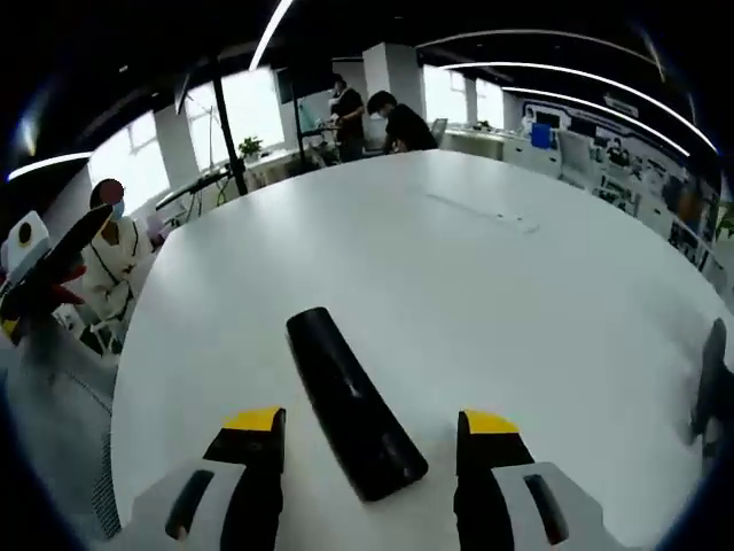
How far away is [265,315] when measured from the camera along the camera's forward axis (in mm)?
222

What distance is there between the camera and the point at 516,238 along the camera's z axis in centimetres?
28.4

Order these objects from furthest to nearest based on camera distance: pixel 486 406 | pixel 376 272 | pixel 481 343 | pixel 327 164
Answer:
pixel 327 164 → pixel 376 272 → pixel 481 343 → pixel 486 406

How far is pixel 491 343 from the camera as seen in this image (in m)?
0.167

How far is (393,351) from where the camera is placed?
17.6cm

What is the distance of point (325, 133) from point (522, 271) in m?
2.122

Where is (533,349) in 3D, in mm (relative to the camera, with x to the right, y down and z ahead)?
(130, 44, 155)

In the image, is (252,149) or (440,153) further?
(252,149)

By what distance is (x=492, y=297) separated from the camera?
204mm

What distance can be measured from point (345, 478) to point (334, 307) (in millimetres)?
146

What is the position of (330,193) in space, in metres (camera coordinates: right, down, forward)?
(-0.083, -0.225, 0.508)

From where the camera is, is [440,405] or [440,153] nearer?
[440,405]

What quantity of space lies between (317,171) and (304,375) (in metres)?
0.790

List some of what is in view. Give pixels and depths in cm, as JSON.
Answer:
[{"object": "white table", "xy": [482, 287], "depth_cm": 21.7}, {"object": "black remote control", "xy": [350, 402], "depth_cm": 13.0}]

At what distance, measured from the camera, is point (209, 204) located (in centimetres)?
277.3

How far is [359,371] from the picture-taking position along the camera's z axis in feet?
0.490

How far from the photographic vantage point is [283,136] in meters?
3.053
